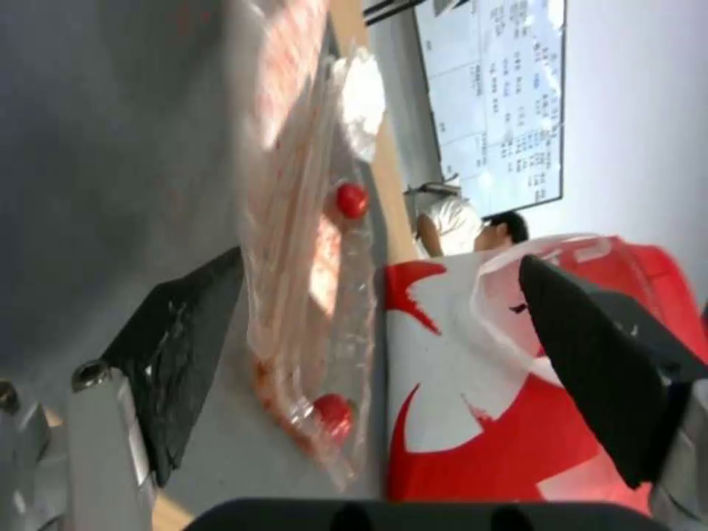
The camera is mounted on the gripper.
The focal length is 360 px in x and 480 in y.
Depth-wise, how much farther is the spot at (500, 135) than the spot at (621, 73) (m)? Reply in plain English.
The extra depth of the spot at (500, 135) over the spot at (621, 73) is 0.46 metres.
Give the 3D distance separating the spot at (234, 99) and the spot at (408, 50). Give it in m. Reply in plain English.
Going straight from the spot at (234, 99) to the spot at (408, 50) covers 2.91 metres.
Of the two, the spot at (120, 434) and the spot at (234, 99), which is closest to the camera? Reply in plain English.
Between the spot at (120, 434) and the spot at (234, 99), the one more in the foreground is the spot at (120, 434).
